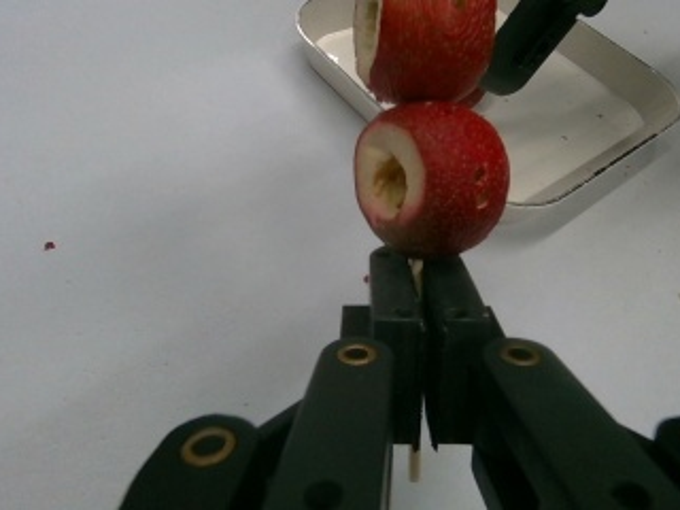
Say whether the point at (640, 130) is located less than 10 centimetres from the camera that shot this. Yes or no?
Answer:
No
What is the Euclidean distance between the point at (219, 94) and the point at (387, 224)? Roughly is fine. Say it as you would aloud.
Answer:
Fourteen centimetres
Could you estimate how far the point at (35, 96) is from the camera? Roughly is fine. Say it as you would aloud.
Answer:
Nineteen centimetres
